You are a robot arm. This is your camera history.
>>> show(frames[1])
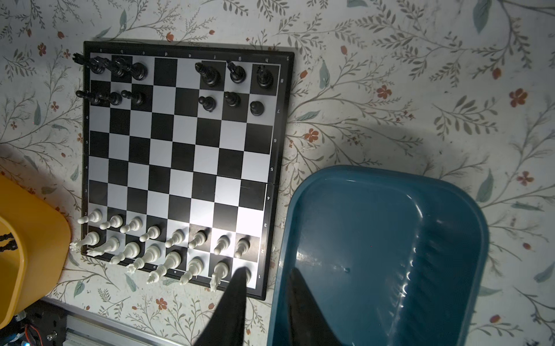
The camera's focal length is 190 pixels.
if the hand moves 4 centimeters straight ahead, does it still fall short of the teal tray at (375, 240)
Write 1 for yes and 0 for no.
1
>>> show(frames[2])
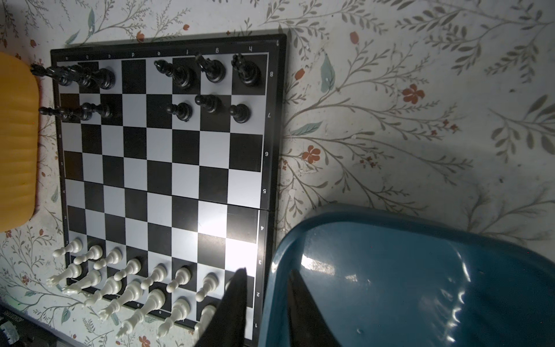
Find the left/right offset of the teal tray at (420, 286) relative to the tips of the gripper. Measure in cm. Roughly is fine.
Right: 13 centimeters
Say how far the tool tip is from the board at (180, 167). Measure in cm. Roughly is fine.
About 15 centimeters
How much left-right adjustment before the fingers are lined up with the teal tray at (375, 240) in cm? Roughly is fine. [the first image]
Right: 13 centimeters
